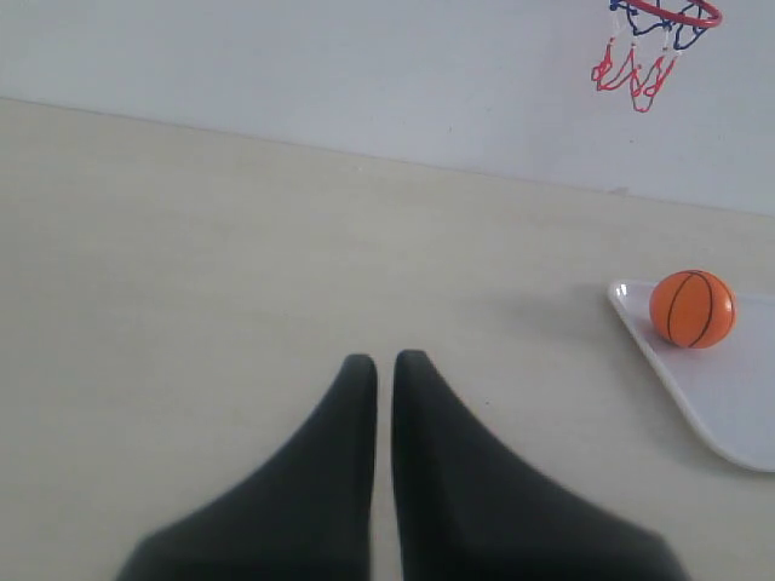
1. How far forward of the tool tip is the orange ball, along the tool axis? No need to be exact.
12 inches
